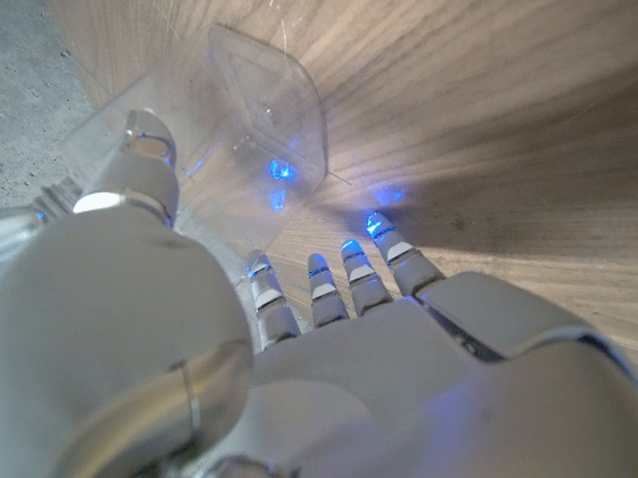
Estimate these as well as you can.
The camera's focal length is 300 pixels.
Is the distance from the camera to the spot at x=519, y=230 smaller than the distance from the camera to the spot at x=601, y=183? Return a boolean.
False
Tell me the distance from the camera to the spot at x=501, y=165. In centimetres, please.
Around 9.7 centimeters
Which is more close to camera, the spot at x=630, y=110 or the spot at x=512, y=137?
The spot at x=630, y=110
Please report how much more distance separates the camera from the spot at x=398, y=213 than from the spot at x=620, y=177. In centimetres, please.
Around 6.8 centimeters
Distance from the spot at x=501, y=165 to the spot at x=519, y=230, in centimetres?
Around 2.6 centimeters
